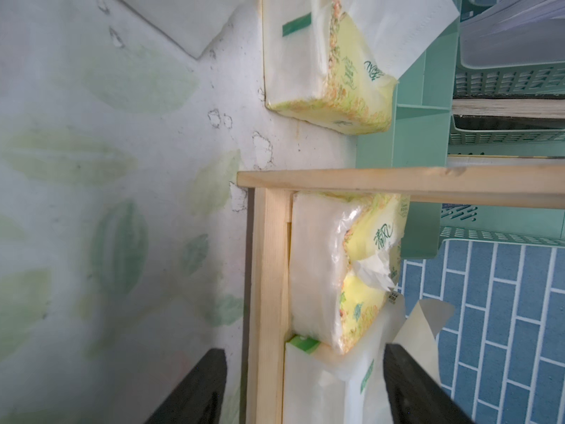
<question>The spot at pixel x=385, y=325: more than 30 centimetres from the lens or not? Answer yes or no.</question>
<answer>no</answer>
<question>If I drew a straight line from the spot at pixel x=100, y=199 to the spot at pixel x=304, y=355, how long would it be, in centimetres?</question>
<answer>about 12.7 centimetres</answer>
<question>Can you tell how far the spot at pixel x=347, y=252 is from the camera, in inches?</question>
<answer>about 5.2 inches</answer>
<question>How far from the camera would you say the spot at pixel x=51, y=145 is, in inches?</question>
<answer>about 3.3 inches</answer>
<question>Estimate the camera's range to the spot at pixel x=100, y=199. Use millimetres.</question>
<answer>about 96 millimetres</answer>
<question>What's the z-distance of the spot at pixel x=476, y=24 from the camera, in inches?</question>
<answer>about 10.6 inches</answer>
